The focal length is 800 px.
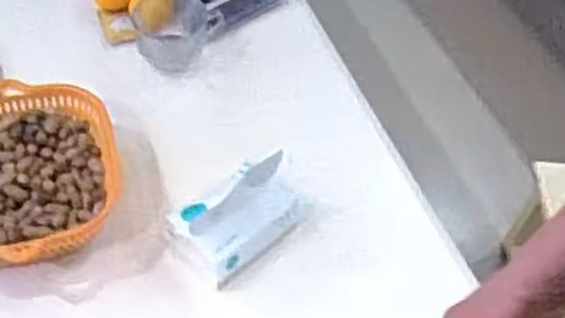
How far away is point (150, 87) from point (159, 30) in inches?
4.36

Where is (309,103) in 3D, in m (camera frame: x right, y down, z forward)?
(0.036, -0.075, 1.091)

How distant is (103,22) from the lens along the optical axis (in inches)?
46.09

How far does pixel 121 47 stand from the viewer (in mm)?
1115

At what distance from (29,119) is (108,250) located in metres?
0.195

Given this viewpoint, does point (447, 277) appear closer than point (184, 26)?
Yes

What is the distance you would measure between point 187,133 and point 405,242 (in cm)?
30.1

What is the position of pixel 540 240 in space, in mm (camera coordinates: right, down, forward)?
(169, 53, 552)

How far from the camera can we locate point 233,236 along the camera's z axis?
2.894ft

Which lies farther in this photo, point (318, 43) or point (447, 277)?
point (318, 43)

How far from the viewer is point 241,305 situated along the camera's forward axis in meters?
0.902

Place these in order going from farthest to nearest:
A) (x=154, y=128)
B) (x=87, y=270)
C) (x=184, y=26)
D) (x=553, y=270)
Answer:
(x=184, y=26) → (x=154, y=128) → (x=87, y=270) → (x=553, y=270)

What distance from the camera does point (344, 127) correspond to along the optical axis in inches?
42.12

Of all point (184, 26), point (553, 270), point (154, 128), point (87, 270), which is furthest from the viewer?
point (184, 26)

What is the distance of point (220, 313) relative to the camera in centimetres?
89.8

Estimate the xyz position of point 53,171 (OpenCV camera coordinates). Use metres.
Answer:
(-0.271, 0.015, 0.930)

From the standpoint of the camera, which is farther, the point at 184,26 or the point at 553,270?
the point at 184,26

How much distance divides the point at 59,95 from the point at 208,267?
0.906ft

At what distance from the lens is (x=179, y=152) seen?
3.329 feet

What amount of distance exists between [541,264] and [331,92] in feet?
1.910

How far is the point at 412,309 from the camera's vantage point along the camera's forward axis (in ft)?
2.986

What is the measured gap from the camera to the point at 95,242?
91.3cm

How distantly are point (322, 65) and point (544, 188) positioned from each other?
1.404ft
